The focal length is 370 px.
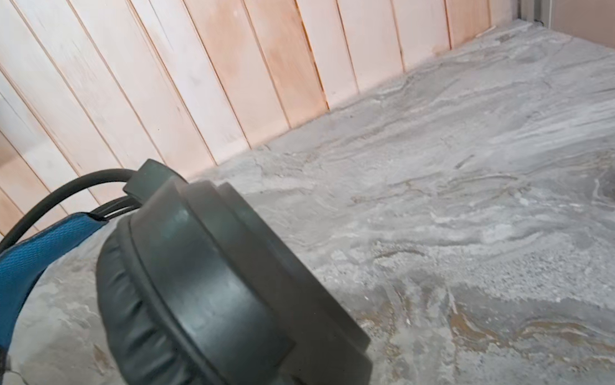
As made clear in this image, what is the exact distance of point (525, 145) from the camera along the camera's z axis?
15.37 inches

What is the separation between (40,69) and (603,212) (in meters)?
0.653

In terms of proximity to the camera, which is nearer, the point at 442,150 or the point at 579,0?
the point at 442,150

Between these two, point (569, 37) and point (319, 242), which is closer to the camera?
point (319, 242)

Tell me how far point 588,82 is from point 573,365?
28.7 centimetres

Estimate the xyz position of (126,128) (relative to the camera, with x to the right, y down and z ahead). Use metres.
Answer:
(-0.295, -0.097, 0.566)

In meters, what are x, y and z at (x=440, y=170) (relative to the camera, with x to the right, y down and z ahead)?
(0.123, -0.017, 0.402)

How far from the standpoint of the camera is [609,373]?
0.770ft

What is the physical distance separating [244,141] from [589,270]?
18.14 inches

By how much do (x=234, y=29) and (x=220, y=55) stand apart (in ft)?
0.129

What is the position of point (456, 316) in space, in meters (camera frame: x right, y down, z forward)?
(0.100, 0.084, 0.282)

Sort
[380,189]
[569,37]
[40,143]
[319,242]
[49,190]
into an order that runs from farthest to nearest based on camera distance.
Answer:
[49,190] > [40,143] > [569,37] > [380,189] > [319,242]

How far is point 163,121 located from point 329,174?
29.3cm

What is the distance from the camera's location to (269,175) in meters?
0.506

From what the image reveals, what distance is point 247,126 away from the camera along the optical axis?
1.994 ft

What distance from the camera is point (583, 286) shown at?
276mm

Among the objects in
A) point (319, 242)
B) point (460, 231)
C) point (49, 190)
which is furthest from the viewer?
point (49, 190)

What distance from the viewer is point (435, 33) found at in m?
0.607

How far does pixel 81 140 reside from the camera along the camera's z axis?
0.557m

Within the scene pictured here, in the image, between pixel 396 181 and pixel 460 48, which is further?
pixel 460 48

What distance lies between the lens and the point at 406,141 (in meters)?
0.457

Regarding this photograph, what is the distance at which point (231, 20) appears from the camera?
1.754 ft

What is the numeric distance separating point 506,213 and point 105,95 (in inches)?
20.89
